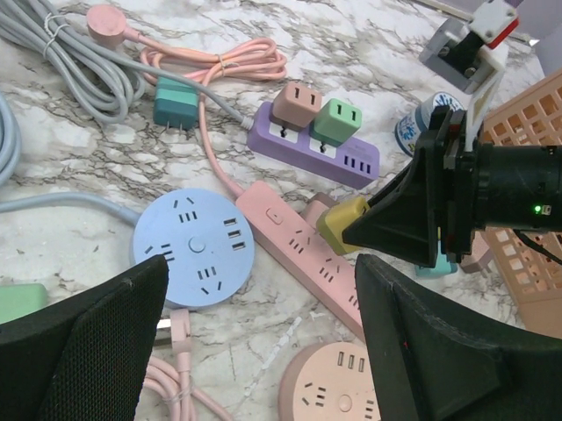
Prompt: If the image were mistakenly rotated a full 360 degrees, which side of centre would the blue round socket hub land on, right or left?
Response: left

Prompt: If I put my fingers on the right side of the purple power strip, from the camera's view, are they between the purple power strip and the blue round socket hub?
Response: no

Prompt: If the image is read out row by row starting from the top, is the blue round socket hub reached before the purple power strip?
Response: no

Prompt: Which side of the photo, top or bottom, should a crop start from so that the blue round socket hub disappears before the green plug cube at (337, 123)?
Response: bottom

